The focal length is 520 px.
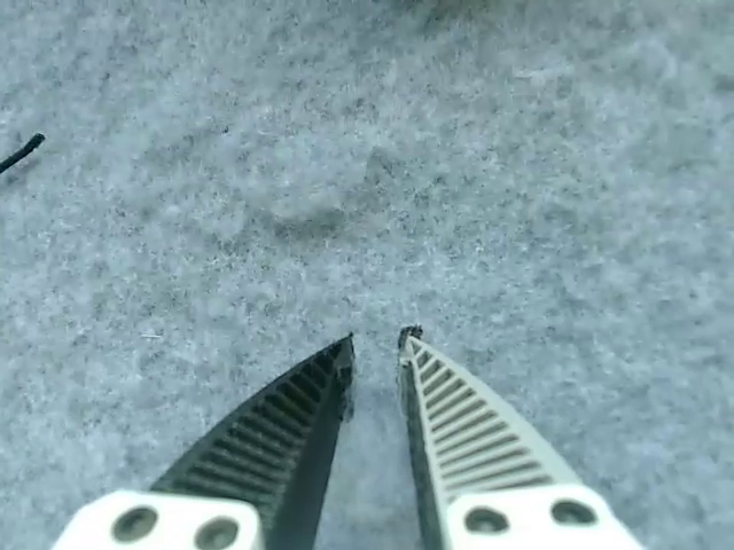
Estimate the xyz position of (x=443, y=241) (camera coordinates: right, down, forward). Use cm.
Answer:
(2.0, -0.9, 13.5)

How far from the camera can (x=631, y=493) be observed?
4.79 inches

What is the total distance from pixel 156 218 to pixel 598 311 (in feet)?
0.415

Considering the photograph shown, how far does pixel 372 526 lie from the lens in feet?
0.452

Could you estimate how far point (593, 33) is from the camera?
12.7cm

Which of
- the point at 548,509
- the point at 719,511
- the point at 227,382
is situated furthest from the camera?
the point at 227,382

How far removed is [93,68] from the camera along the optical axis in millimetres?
166

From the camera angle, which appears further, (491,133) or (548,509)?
(491,133)

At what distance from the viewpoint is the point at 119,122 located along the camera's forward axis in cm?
16.2

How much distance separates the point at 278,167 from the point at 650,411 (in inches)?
4.48

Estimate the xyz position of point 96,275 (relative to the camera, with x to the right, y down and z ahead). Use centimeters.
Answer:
(-8.4, 0.0, 16.3)

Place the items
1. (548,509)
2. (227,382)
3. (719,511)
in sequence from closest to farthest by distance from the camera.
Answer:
(548,509) → (719,511) → (227,382)

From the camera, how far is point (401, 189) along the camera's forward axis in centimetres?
13.8

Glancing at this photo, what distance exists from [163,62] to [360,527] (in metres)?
0.147

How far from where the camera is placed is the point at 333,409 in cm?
11.5

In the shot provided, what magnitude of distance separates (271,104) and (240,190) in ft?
0.086

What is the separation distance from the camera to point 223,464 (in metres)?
0.090

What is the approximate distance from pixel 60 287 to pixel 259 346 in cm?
7.2

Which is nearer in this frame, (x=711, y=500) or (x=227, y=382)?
(x=711, y=500)

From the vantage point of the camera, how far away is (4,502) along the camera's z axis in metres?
0.170

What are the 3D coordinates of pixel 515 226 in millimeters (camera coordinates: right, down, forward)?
(38, -12, 131)

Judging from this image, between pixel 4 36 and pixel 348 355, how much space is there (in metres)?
0.165

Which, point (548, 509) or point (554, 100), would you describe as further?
point (554, 100)
